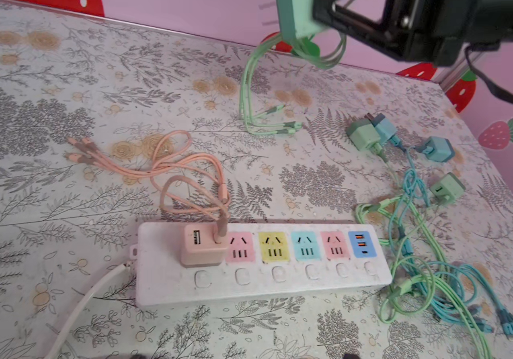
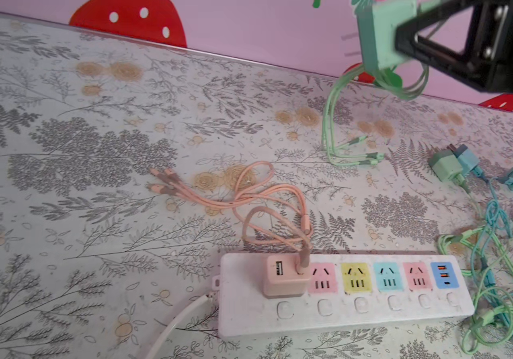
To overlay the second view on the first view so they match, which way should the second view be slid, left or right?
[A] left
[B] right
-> A
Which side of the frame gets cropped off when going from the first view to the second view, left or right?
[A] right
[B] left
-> A
